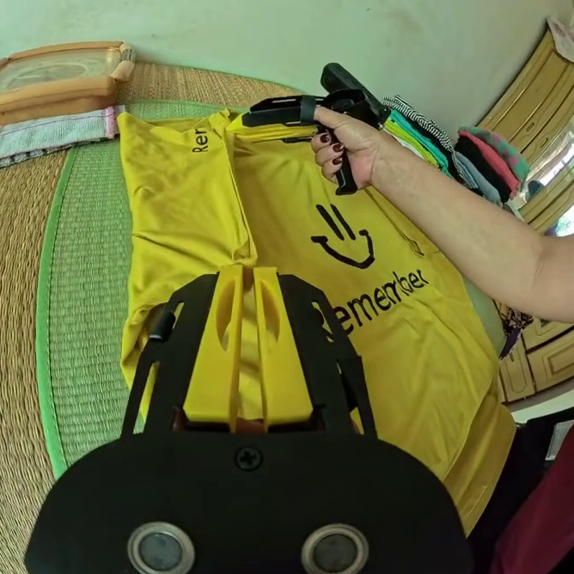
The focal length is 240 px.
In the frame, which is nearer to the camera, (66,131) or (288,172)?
(66,131)

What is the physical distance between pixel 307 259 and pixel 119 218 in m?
0.262

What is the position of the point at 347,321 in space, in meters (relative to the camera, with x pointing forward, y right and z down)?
(0.332, 0.085, 0.048)

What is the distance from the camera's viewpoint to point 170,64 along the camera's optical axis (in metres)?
0.501

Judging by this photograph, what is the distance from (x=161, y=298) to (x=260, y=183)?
274 millimetres

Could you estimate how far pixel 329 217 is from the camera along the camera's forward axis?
430mm

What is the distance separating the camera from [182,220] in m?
0.273

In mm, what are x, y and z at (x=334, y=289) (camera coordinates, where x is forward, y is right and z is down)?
(349, 69, 3)

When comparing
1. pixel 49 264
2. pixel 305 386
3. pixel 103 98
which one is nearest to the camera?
pixel 305 386

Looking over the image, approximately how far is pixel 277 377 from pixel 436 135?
3.646 ft

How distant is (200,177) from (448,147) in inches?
37.46

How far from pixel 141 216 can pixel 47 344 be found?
0.178 m

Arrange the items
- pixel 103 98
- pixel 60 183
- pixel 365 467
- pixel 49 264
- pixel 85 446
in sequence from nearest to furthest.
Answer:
pixel 365 467 < pixel 85 446 < pixel 49 264 < pixel 60 183 < pixel 103 98

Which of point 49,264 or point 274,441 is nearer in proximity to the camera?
point 274,441

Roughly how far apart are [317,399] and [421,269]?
0.536m

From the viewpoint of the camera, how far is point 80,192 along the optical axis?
228 mm

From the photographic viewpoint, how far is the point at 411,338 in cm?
38.3

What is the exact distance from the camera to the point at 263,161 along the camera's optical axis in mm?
429

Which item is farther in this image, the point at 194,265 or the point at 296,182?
the point at 296,182

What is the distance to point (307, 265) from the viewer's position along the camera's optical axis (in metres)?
0.345

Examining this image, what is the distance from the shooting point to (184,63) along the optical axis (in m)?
0.523

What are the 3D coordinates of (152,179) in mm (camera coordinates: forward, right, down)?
(279, -183, -150)

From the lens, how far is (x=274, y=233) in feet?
1.132
